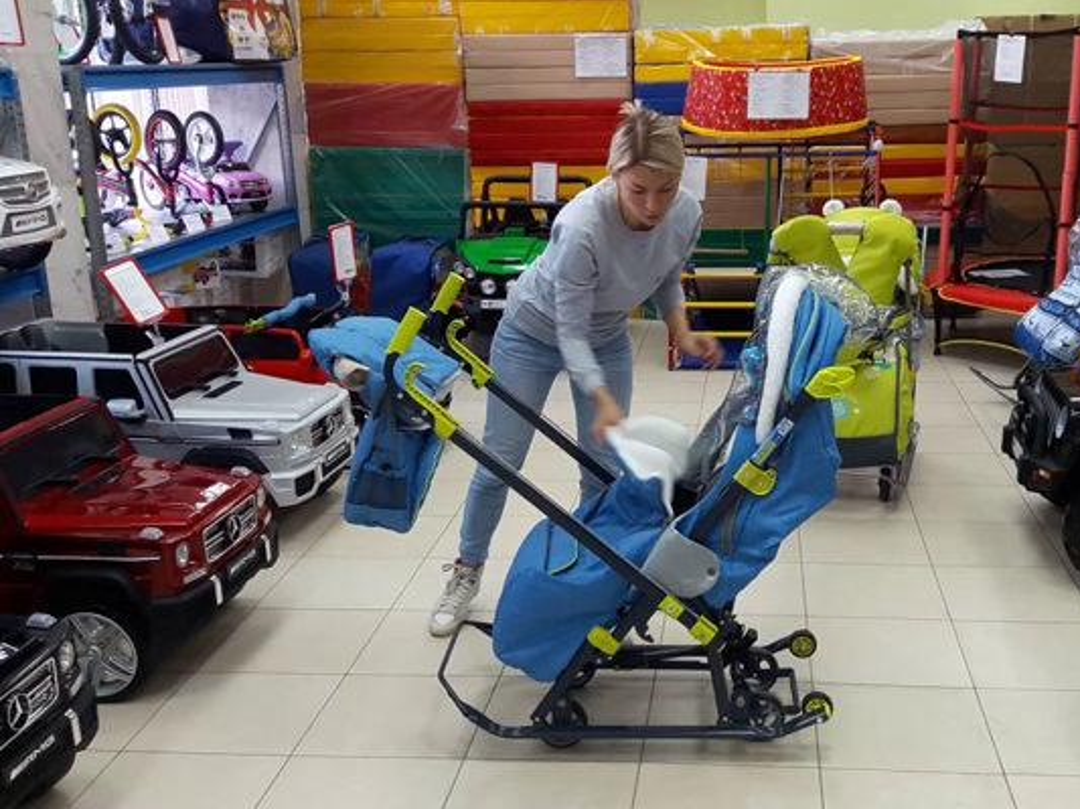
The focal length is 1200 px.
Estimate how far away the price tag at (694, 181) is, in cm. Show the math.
Edges: (702, 156), (697, 199)
True span: about 26.0 cm
Span in pixels = sqrt((702 - 697)^2 + (199 - 156)^2) = 43 px
Distance = focal length * true span / span in pixels = 1200 * 26.0 / 43 = 725.6 cm
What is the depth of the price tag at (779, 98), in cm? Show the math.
Edges: (746, 94), (810, 94)
True span: about 33.8 cm
Span in pixels = 810 - 746 = 64 px
Distance = focal length * true span / span in pixels = 1200 * 33.8 / 64 = 633.8 cm
